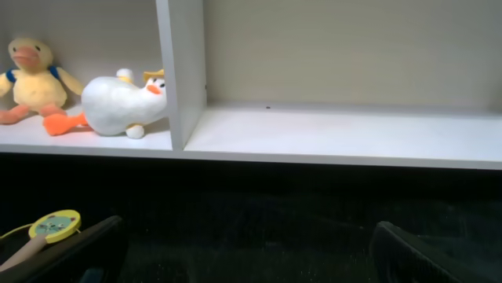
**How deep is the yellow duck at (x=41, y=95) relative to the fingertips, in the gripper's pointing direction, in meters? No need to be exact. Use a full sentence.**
Only counting the approach direction, the yellow duck at (x=41, y=95) is forward of the fingertip plane by 0.29 meters.

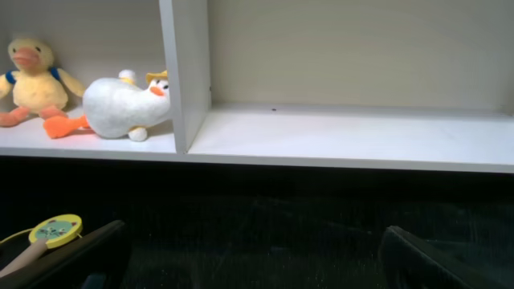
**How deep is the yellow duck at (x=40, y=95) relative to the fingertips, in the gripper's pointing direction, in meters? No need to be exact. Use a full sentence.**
Only counting the approach direction, the yellow duck at (x=40, y=95) is forward of the fingertip plane by 0.29 meters.

